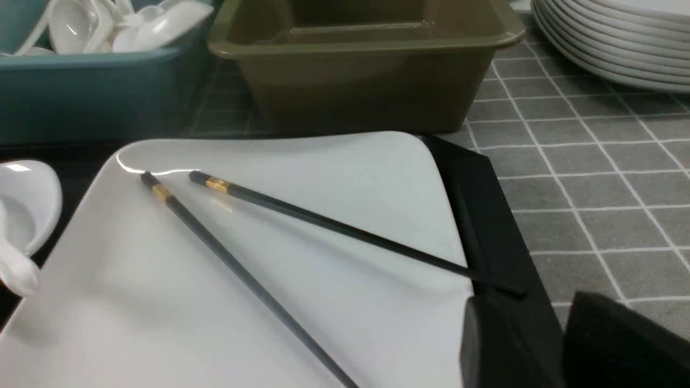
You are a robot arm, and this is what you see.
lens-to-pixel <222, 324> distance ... 25.8 centimeters
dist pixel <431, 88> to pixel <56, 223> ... 26.7 centimeters
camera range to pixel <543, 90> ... 44.2 centimeters
